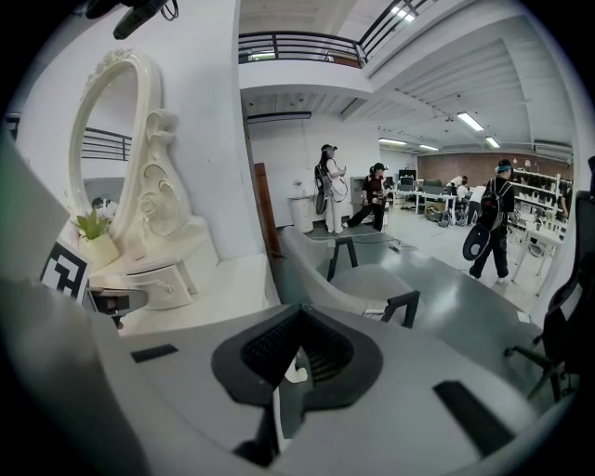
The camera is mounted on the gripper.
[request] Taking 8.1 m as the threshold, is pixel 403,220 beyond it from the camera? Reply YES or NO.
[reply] NO
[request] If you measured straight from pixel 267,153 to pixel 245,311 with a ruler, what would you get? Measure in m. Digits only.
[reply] 3.09
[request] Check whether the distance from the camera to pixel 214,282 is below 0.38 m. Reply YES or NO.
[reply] YES
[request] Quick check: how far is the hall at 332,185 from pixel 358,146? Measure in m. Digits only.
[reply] 1.64
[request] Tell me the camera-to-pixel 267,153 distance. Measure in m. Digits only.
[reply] 2.61
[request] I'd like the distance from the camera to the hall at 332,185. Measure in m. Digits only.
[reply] 2.31
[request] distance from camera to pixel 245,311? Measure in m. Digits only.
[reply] 0.20
